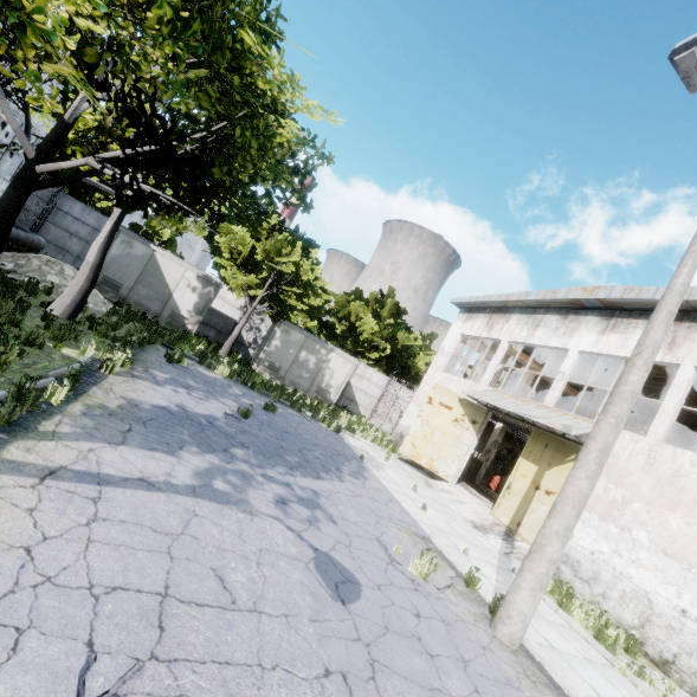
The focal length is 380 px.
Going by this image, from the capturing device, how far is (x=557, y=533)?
21.0ft

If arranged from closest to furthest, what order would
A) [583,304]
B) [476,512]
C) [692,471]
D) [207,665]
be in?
[207,665] → [692,471] → [476,512] → [583,304]

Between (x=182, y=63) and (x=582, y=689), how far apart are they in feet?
34.5

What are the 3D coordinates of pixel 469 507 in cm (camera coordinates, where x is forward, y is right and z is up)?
(1535, 490, -643)

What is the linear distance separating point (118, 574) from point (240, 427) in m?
6.56

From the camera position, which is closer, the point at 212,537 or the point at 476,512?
the point at 212,537

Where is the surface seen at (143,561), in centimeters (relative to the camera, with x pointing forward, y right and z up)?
(388, -208, -216)

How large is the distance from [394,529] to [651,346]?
6398mm

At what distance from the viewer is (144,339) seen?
42.0ft

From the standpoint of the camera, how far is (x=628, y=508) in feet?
37.1

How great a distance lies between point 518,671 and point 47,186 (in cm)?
1094

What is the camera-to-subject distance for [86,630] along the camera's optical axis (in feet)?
9.59

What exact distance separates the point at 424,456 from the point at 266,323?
13.3m

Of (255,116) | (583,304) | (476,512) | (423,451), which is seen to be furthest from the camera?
(423,451)

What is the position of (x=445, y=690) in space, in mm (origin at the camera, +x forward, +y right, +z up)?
(4399, 1126, -3963)

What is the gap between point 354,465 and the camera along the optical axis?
12.8 metres

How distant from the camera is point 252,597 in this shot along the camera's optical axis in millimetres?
4210

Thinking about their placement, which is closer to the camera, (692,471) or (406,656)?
(406,656)

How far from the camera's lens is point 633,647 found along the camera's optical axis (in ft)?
29.4

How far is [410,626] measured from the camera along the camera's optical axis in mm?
5280

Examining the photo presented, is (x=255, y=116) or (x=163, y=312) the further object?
(x=163, y=312)

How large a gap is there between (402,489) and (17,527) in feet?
37.5

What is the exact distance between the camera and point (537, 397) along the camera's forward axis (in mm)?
27072
